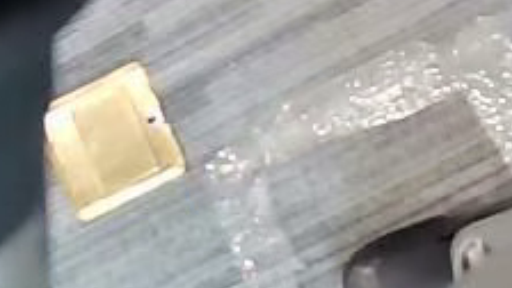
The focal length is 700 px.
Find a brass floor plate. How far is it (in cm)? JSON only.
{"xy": [108, 133], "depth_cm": 66.8}
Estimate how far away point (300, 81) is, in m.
0.652
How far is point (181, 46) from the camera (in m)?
0.674
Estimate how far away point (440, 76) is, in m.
0.632
